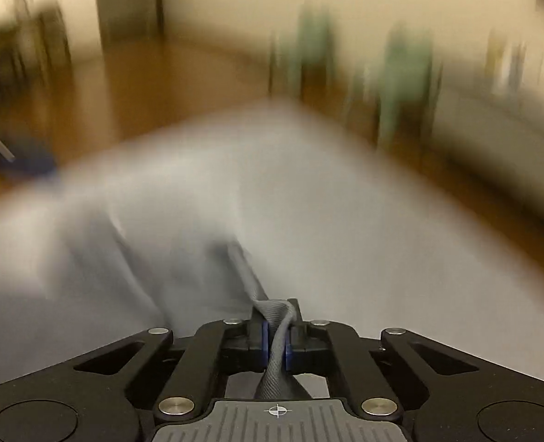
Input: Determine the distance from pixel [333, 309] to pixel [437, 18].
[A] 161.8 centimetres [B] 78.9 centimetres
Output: A
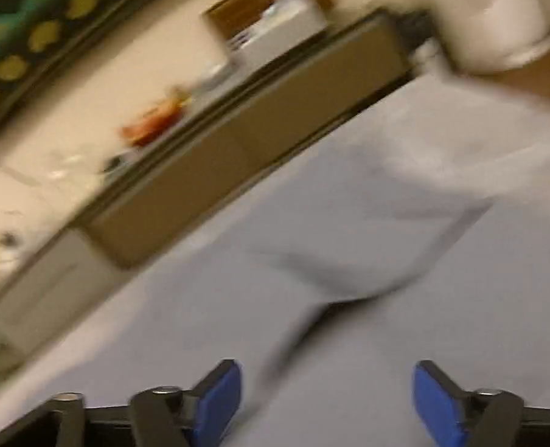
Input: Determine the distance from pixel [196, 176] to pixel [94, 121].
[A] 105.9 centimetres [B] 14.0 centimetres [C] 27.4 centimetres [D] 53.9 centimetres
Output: D
